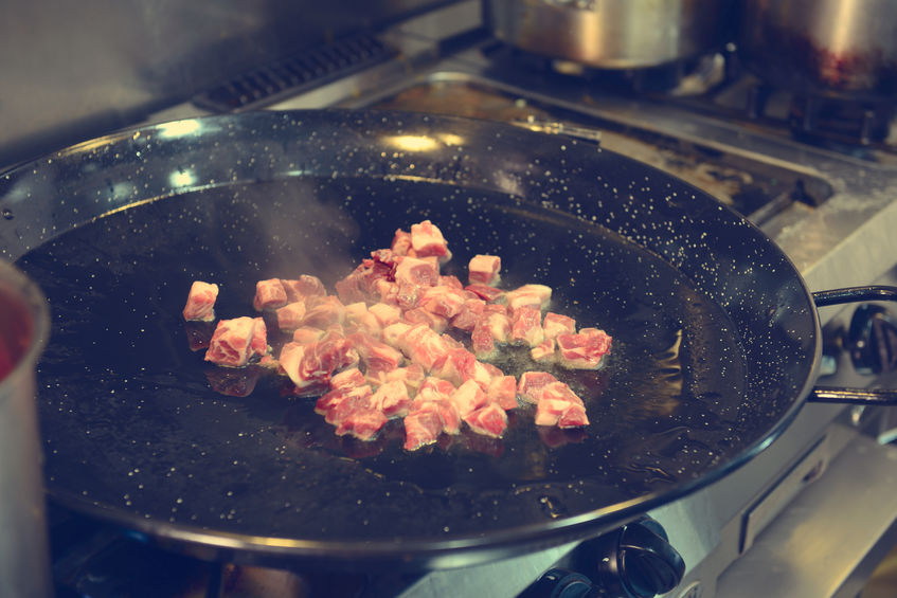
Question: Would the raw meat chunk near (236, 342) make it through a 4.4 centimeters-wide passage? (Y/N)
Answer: Y.

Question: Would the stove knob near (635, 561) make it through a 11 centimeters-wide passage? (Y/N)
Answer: Y.

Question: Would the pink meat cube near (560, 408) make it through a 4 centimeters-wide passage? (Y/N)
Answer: Y.

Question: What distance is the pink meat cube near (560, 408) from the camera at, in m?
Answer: About 0.701 meters.

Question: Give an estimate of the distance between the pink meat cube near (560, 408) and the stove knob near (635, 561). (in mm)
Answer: About 90 millimeters.

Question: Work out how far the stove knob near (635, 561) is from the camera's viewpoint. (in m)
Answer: About 0.676 meters.

